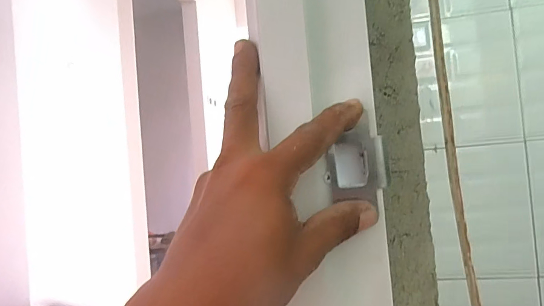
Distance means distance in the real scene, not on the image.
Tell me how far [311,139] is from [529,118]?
66.4 cm

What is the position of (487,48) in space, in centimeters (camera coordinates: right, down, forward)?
(41.5, -20.1, 71.2)

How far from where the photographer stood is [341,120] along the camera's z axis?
0.715 feet

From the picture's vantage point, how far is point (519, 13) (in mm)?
683

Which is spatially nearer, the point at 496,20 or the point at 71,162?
the point at 496,20

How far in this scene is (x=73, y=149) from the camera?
2.01 meters

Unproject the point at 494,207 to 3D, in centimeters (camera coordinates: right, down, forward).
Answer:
(43.1, 10.5, 71.7)

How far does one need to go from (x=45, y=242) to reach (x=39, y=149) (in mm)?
481

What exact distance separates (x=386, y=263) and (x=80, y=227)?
87.88 inches

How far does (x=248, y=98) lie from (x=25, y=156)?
2048mm

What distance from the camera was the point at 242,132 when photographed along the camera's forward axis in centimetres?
21.6

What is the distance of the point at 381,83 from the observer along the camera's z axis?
0.28m

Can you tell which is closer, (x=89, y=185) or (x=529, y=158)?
(x=529, y=158)

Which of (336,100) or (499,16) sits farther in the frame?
(499,16)

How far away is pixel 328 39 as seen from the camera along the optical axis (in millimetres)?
239

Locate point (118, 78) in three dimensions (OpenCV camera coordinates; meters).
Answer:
(-0.721, -0.349, 1.736)

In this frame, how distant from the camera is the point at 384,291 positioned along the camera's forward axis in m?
0.24

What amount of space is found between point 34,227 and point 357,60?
2.06m

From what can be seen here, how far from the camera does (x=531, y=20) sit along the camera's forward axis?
679mm

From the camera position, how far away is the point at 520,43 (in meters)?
0.69

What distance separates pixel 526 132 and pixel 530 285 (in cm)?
28.5

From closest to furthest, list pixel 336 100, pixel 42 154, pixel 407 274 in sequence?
pixel 336 100, pixel 407 274, pixel 42 154

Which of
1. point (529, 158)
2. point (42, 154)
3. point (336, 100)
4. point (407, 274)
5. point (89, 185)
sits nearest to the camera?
point (336, 100)
